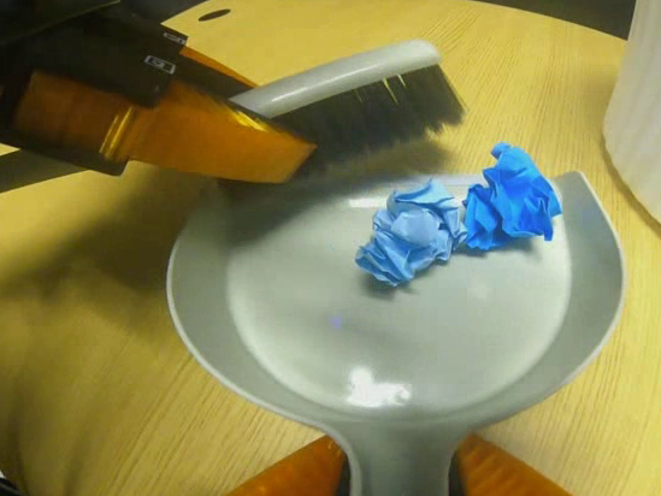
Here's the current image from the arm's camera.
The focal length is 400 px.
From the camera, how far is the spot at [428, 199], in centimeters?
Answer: 17.5 cm.
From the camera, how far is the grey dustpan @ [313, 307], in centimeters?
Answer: 17.6 cm.
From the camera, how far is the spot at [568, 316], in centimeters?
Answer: 14.5 cm.
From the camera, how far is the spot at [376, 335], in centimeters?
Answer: 16.4 cm.
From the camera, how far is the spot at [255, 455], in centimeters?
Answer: 15.2 cm.
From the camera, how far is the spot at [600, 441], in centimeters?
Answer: 12.8 cm.
